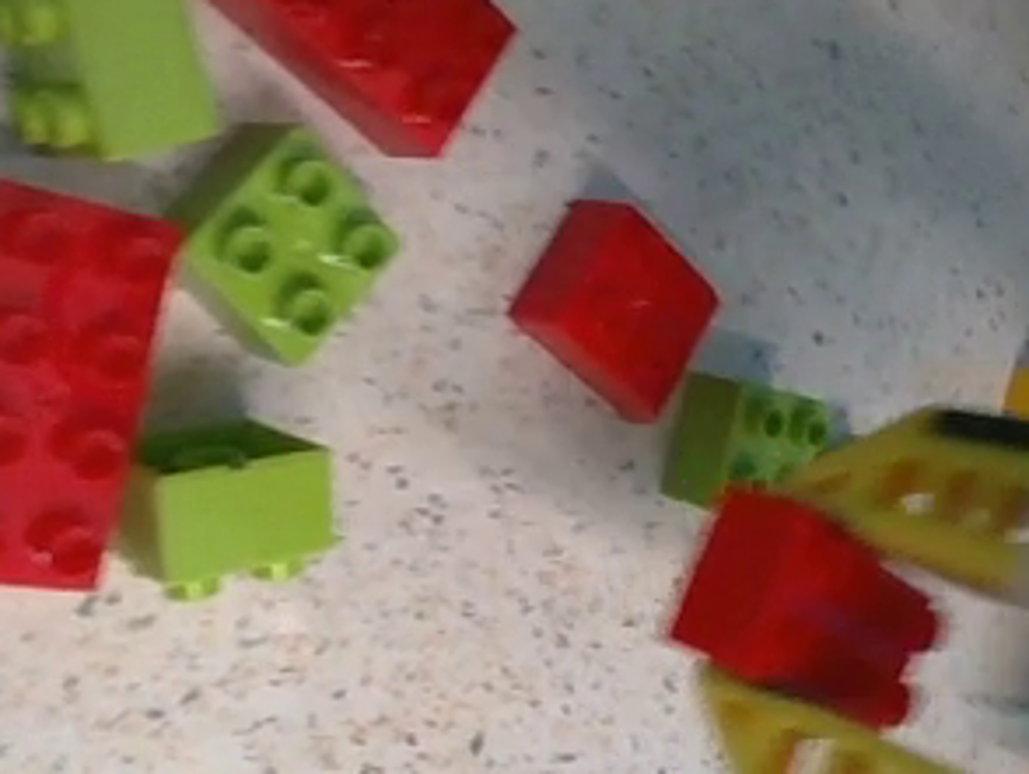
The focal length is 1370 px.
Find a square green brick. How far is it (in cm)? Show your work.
Pixel: (285, 246)
Opposite edges: (207, 168), (348, 309)
Size in pixels = sqrt((348 - 207)**2 + (309 - 168)**2) = 199 px
Physical size ~ 3.5 cm
Distance = focal length * physical size / size in pixels = 1370 * 3.5 / 199 = 24.1 cm
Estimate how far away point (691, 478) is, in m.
0.325
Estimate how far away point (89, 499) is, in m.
0.222
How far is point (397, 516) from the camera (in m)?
0.286
